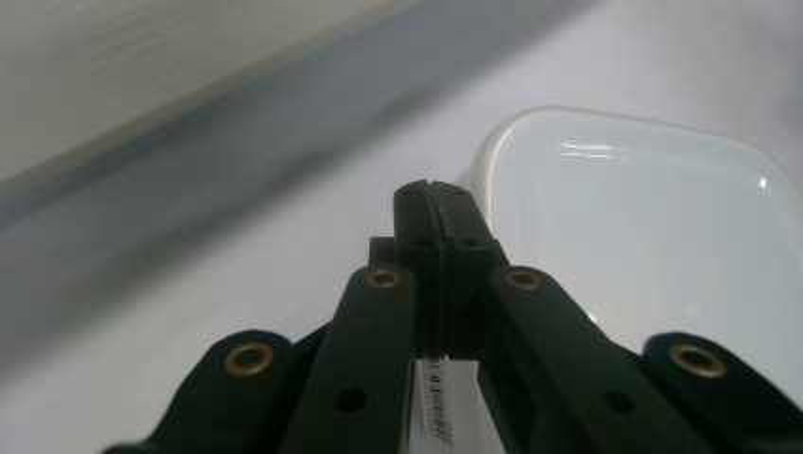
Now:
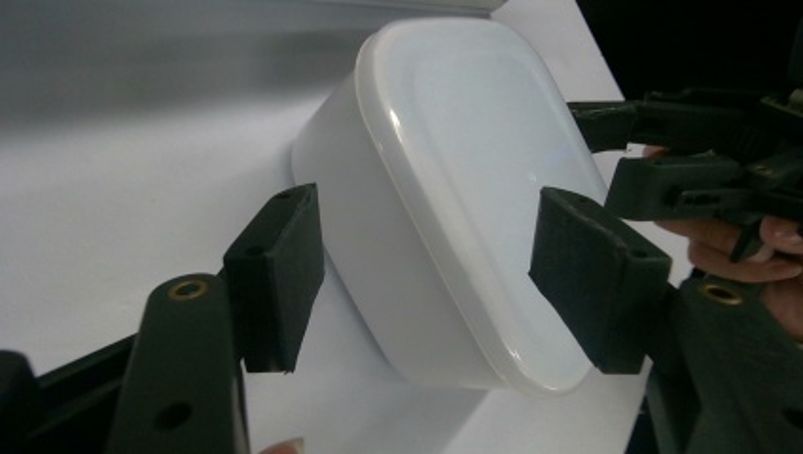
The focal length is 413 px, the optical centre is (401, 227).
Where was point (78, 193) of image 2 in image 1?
[274, 280]
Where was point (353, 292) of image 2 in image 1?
hidden
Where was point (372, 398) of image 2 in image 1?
hidden
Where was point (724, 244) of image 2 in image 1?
out of view
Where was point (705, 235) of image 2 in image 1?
out of view
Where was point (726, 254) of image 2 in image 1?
out of view
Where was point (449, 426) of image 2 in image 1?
hidden
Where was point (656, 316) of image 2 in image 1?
on the gripper
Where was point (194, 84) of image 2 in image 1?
[326, 149]
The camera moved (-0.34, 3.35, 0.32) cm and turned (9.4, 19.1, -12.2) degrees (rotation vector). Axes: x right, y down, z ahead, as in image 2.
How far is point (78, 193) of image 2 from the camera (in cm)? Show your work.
Match in image 1: (274, 280)
Lens distortion: small
Without the rotation = (274, 280) rotated by (-9.4, -19.1, 12.2) degrees = (72, 316)
Disparity in y = 316 - 193 = 123 px
Pixels from centre = 316 - 227 = 89 px
Depth = (focal length * move down - pixels from centre * move ahead) / disparity = (413 * 3.35 - 89 * 0.32) / 123 = (1383.55 - 28.48) / 123 = 1355.07 / 123 = 11.0 cm
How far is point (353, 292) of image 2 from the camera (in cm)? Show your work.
Match in image 1: hidden, so can't triangulate
Estimated depth ≈ 15.2 cm
